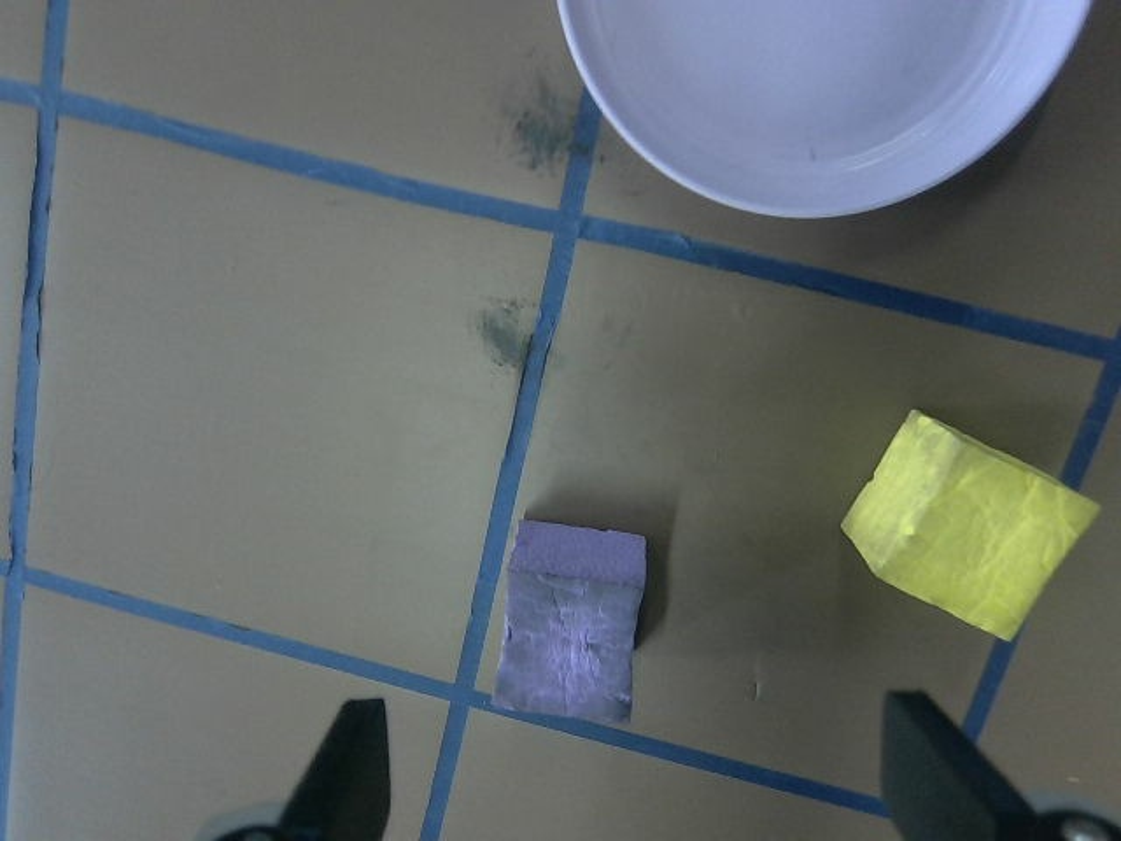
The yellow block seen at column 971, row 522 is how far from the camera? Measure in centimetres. 30.4
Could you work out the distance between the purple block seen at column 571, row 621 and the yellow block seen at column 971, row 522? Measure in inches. 6.2
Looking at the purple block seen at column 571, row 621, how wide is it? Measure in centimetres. 5.3
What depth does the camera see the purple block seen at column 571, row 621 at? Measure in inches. 13.0
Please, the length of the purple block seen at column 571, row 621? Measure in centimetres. 8.2
